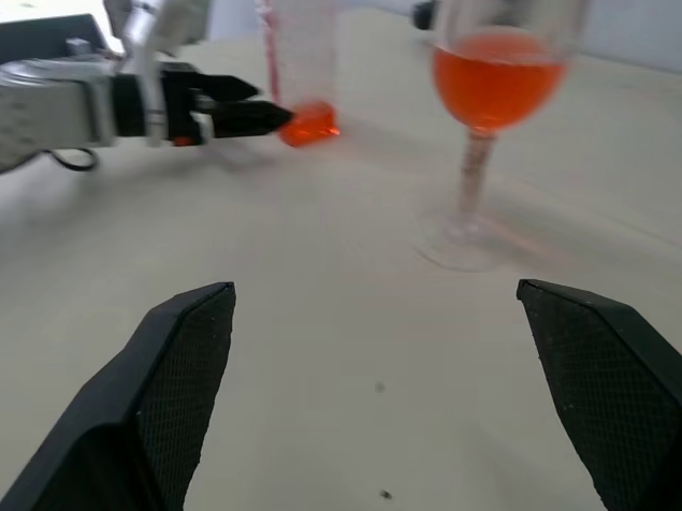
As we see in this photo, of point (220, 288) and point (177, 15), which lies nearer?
point (220, 288)

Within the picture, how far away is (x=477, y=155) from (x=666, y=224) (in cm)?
14.5

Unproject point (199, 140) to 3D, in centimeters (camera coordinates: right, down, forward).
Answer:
(-12.0, -9.8, 35.5)

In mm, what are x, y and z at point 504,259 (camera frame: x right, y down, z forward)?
(103, 3, 266)

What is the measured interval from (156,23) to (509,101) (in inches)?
9.81

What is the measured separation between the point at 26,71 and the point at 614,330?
15.20 inches

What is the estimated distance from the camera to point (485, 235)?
0.285m

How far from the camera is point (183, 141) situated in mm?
351

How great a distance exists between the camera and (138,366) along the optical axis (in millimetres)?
63

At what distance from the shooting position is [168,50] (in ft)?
1.035

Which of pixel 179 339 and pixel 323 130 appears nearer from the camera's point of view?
pixel 179 339

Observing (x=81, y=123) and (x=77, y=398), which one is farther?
(x=81, y=123)

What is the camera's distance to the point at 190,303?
8.1 cm

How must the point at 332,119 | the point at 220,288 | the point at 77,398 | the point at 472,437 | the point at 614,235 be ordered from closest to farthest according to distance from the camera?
the point at 77,398
the point at 220,288
the point at 472,437
the point at 614,235
the point at 332,119

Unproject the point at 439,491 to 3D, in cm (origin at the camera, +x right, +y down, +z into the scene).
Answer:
(3.8, 9.0, 15.8)

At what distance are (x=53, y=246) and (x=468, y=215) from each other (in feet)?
0.954

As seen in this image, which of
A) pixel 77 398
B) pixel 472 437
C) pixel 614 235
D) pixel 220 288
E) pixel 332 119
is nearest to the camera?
pixel 77 398

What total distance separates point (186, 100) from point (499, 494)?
1.106ft

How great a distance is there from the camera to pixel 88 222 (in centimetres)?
30.3

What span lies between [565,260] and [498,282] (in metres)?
0.050

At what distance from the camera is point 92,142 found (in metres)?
0.323

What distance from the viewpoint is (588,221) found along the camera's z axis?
29.3 cm

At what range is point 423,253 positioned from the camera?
0.272 meters
